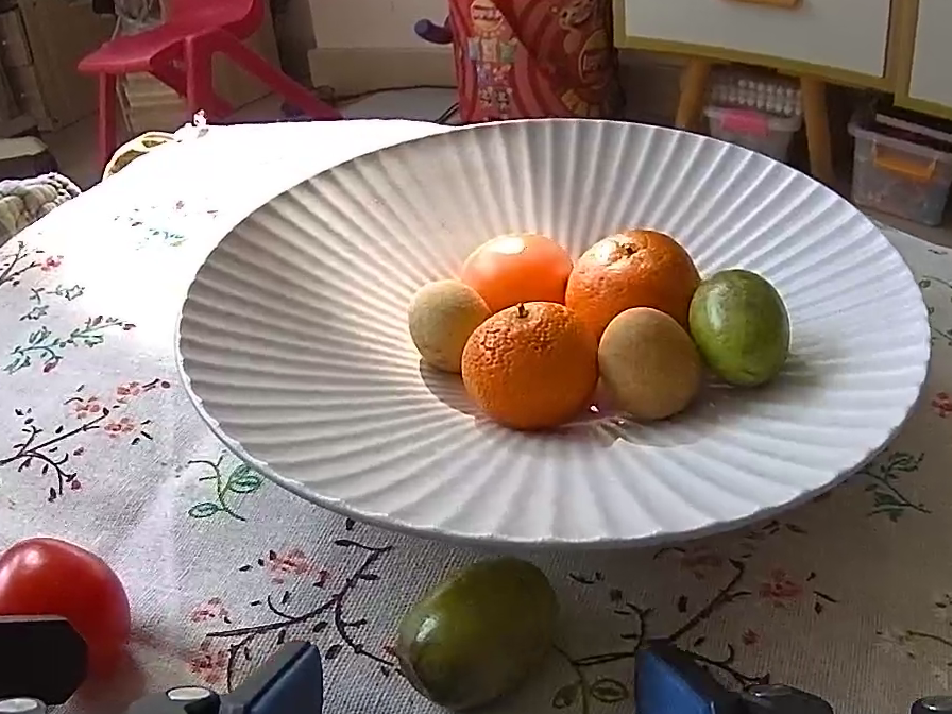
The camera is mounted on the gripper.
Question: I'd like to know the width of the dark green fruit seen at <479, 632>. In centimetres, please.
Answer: Approx. 3.4 cm.

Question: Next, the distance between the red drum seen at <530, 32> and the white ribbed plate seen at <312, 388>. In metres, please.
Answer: Approx. 1.025 m.

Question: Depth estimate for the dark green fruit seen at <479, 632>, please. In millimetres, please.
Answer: Approx. 151 mm.

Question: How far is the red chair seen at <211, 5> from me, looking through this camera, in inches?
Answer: Approx. 46.3 in.

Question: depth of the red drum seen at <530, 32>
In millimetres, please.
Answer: Approx. 1018 mm.

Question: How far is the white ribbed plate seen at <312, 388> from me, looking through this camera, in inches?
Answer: Approx. 8.1 in.

